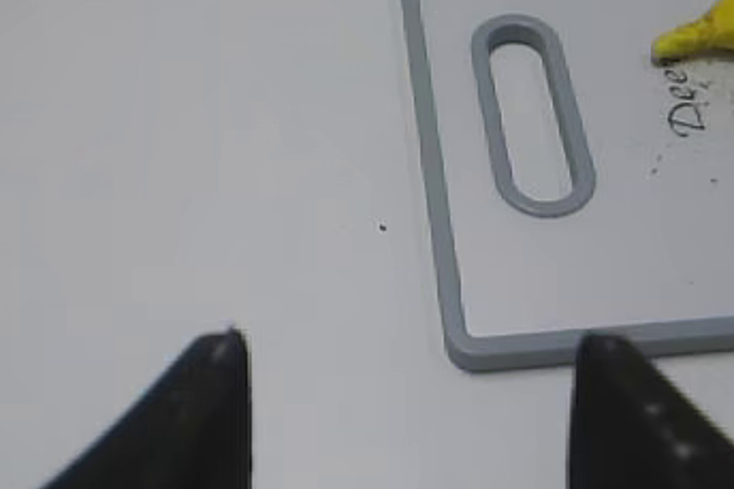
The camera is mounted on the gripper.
To center the gripper on the cutting board @ (715,201), go left or right?
Answer: Right.
would 0.19m of forward travel leave the gripper short of the cutting board @ (715,201)
Answer: Yes.
